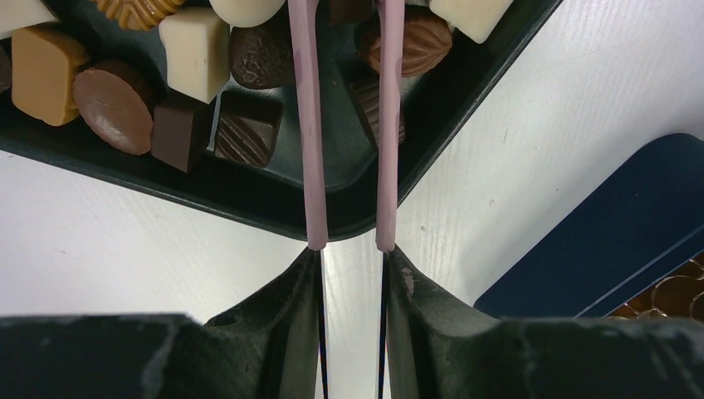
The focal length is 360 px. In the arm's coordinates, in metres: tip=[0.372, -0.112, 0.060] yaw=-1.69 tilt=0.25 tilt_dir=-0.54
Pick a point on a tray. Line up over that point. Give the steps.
Tray: at (250, 195)
Going straight down, the gripper lands at: (344, 183)
Error right in the image ≈ -0.046 m
Error up in the image ≈ 0.004 m
Image right, in the arm's axes = (cos(yaw), sin(yaw)) = (cos(-1.69), sin(-1.69)) = (-0.119, -0.993)
Image up, in the arm's axes = (-sin(yaw), cos(yaw)) = (0.993, -0.119)
Move = error right × image right + error up × image up = -0.046 × (-0.119, -0.993) + 0.004 × (0.993, -0.119) = (0.009, 0.045) m
Goal = tip + move = (0.372, -0.112) + (0.009, 0.045) = (0.381, -0.067) m
Distance to move = √(0.009² + 0.045²) = 0.046 m
Lined up to begin with (within 0.02 m)? 0.046 ≥ 0.02, so no
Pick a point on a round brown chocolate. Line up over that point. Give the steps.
Round brown chocolate: at (113, 95)
Going straight down, the gripper lands at: (344, 183)
Error right in the image ≈ -0.084 m
Error up in the image ≈ 0.058 m
Image right, in the arm's axes = (cos(yaw), sin(yaw)) = (cos(-1.69), sin(-1.69)) = (-0.119, -0.993)
Image up, in the arm's axes = (-sin(yaw), cos(yaw)) = (0.993, -0.119)
Move = error right × image right + error up × image up = -0.084 × (-0.119, -0.993) + 0.058 × (0.993, -0.119) = (0.068, 0.077) m
Goal = tip + move = (0.372, -0.112) + (0.068, 0.077) = (0.440, -0.035) m
Distance to move = √(0.068² + 0.077²) = 0.103 m
Lined up to begin with (within 0.02 m)? 0.103 ≥ 0.02, so no
